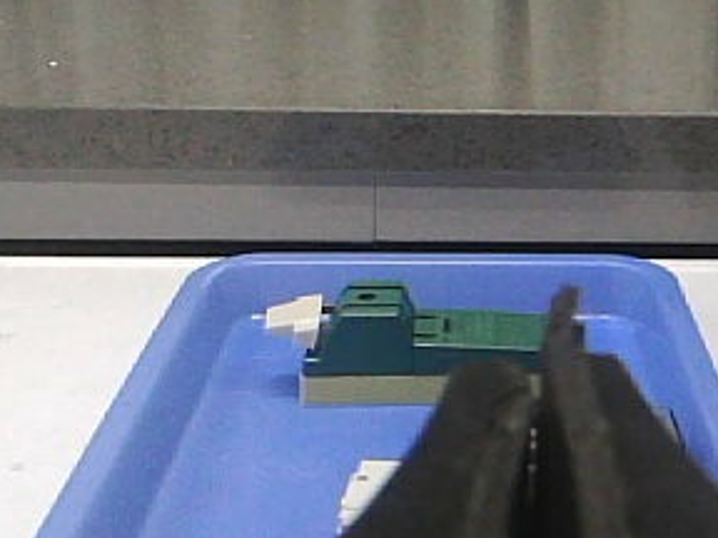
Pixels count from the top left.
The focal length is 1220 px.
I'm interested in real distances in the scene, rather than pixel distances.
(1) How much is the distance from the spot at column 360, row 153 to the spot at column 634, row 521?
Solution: Around 67.7 centimeters
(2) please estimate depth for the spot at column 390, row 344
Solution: Around 58.0 centimeters
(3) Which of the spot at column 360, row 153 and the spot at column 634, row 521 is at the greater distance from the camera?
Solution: The spot at column 360, row 153
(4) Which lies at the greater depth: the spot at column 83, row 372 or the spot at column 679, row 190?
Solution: The spot at column 679, row 190
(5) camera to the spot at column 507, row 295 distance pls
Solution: Around 67.9 centimeters
